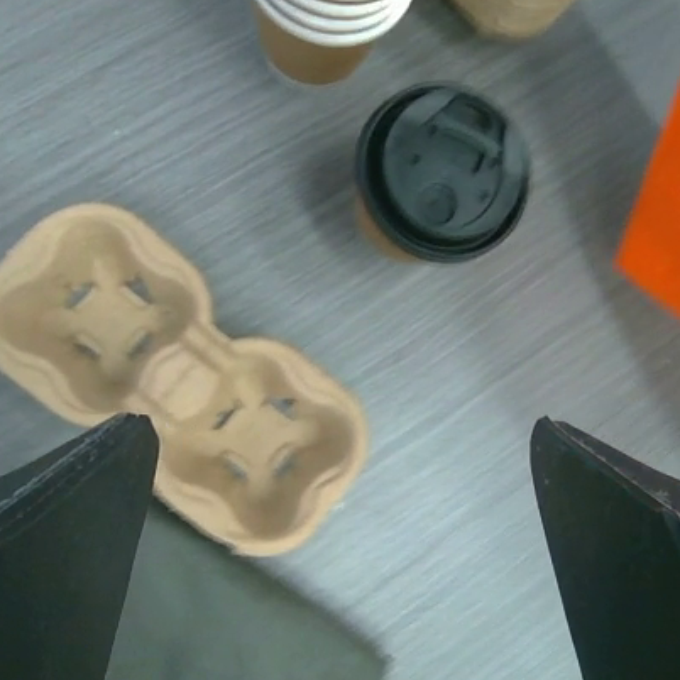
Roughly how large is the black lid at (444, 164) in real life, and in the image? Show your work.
Physical span ≈ 8.3 cm
Edges: (444, 85), (444, 261)
Span in pixels = 261 − 85 = 176 px
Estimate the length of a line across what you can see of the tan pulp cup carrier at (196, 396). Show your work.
Physical span ≈ 21.3 cm
Edges: (12, 248), (331, 505)
Span in pixels = √((331 − 12)² + (505 − 248)²) = 410 px
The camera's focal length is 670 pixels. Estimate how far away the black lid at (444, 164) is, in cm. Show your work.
Depth = focal length × physical span ÷ span in pixels = 670 × 8.3 ÷ 176 = 31.6 cm
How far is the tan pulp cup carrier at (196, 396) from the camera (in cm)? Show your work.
Depth = focal length × physical span ÷ span in pixels = 670 × 21.3 ÷ 410 = 34.8 cm
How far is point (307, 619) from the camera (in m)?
0.377
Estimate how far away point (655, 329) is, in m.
0.447
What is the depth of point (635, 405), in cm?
44.2
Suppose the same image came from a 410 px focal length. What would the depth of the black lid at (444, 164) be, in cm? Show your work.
Depth = focal length × physical span ÷ span in pixels = 410 × 8.3 ÷ 176 = 19.3 cm
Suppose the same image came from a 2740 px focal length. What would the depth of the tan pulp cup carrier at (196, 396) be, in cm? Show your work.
Depth = focal length × physical span ÷ span in pixels = 2740 × 21.3 ÷ 410 = 142.3 cm
